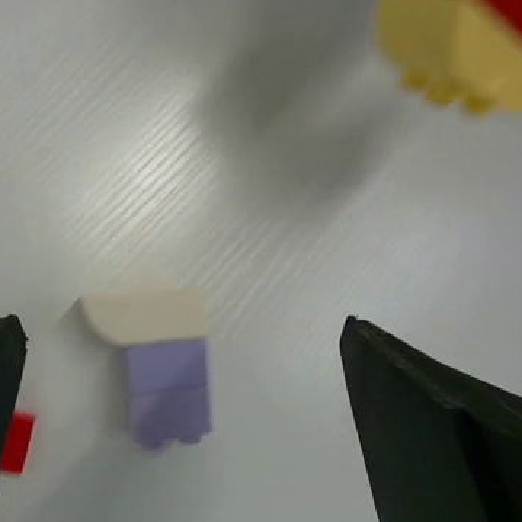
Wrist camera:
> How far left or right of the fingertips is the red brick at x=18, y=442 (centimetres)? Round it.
Left 7 centimetres
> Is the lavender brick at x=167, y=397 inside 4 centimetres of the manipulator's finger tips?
No
